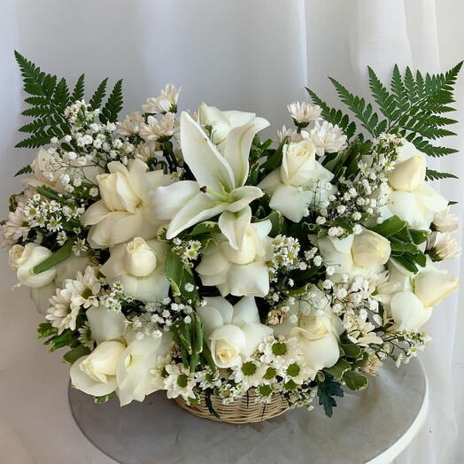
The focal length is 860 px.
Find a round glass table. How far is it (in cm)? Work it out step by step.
Position in the image: (271, 438)
Opposite edges: (88, 436), (422, 420)
Size in the image = √((422 - 88)² + (436 - 420)²) = 334 px
True size ≈ 39.8 cm
Distance = focal length × true size / size in the image = 860 × 39.8 / 334 = 102.5 cm
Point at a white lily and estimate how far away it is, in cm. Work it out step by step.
Position in the image: (212, 178)
Opposite edges: (170, 238), (235, 112)
Size in the image = √((235 - 170)² + (238 - 112)²) = 142 px
True size ≈ 13.8 cm
Distance = focal length × true size / size in the image = 860 × 13.8 / 142 = 83.6 cm
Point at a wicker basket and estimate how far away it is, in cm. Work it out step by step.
Position in the image: (237, 409)
Opposite edges: (179, 406), (288, 408)
Size in the image = √((288 - 179)² + (408 - 406)²) = 109 px
True size ≈ 12.8 cm
Distance = focal length × true size / size in the image = 860 × 12.8 / 109 = 101.0 cm
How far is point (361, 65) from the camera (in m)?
1.019
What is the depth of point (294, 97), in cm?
110.3
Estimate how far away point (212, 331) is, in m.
0.860
